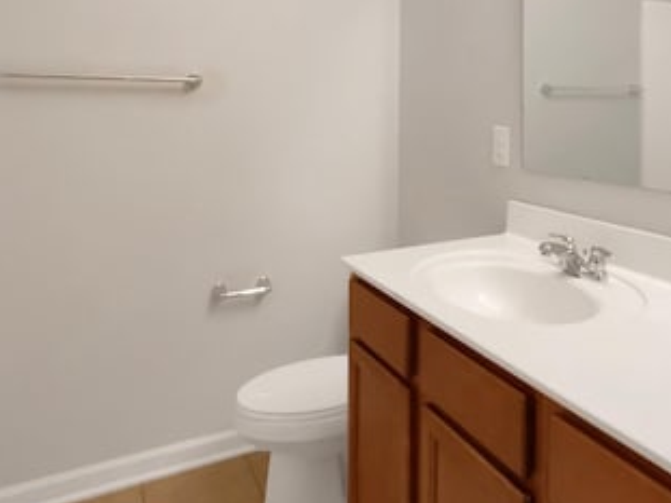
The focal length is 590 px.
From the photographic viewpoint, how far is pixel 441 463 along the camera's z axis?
1.06 metres

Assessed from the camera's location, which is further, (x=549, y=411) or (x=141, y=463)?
(x=141, y=463)

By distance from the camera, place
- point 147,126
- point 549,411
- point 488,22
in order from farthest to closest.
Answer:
point 147,126 → point 488,22 → point 549,411

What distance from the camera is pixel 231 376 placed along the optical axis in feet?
7.36

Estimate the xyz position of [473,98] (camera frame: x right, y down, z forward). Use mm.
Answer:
(447, -495, 1814)

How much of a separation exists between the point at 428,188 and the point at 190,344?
0.98 meters

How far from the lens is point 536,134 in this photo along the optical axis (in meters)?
1.53

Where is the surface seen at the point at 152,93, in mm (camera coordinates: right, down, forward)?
(-563, -512, 1989)

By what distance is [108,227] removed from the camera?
2.02 m

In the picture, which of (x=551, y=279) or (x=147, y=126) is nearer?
(x=551, y=279)

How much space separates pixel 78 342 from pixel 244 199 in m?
0.67

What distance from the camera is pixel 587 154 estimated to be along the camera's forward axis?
1.38 metres

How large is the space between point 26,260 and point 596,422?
1772 millimetres

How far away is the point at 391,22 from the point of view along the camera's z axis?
2218 millimetres

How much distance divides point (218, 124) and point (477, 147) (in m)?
0.88

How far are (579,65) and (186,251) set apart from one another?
1.40 meters

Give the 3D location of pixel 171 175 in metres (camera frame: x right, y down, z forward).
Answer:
(-0.52, -0.26, 2.06)

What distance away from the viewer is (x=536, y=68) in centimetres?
150

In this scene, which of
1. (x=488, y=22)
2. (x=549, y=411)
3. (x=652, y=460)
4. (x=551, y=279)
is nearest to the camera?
(x=652, y=460)

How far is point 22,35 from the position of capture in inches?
72.6

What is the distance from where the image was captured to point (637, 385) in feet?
2.39

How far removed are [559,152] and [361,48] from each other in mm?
1015

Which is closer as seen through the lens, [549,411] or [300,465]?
[549,411]
